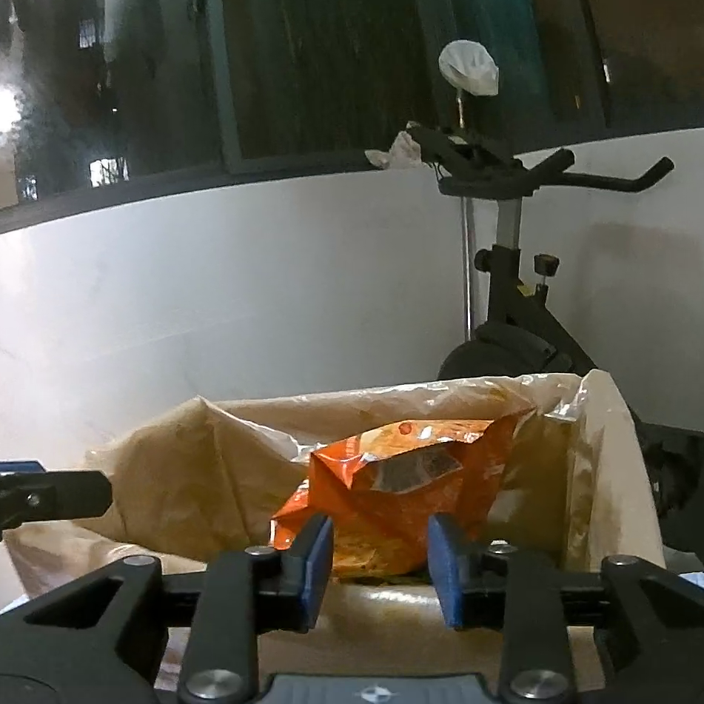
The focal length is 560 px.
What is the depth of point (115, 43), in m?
1.112
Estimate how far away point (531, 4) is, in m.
1.347
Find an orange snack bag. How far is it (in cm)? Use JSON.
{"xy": [382, 481], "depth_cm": 24.2}
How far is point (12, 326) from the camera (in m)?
0.950
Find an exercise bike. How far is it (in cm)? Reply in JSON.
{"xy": [703, 498], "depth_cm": 89.0}
